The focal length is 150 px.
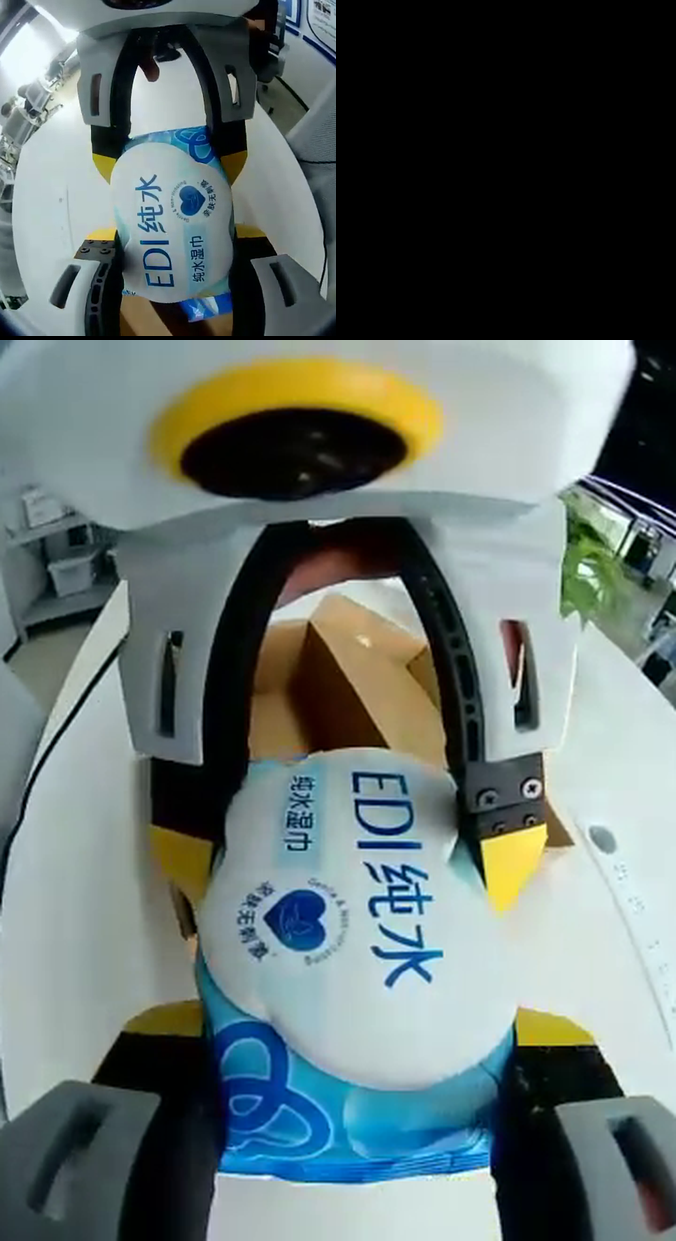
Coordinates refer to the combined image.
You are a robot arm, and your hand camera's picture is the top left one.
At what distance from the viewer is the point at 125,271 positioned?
73 millimetres

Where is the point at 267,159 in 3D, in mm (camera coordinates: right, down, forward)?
(196, -16, 247)

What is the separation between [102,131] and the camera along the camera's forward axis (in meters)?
0.088

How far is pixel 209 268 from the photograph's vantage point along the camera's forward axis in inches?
2.65

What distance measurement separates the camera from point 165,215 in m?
0.079

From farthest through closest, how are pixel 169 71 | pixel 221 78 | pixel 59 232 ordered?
pixel 169 71
pixel 59 232
pixel 221 78

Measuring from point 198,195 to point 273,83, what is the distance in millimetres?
1753

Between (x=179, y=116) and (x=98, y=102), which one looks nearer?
(x=98, y=102)

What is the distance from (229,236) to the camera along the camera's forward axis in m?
0.075

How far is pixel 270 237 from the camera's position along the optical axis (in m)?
0.197

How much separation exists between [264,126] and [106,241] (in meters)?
0.348

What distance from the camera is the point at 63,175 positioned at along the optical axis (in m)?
0.374

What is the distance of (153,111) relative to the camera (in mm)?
362

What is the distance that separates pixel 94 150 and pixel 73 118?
0.528 m

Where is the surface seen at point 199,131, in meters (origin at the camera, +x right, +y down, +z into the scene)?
(0.022, -0.025, 0.098)

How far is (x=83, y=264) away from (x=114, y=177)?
0.192ft

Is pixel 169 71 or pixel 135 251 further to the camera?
pixel 169 71
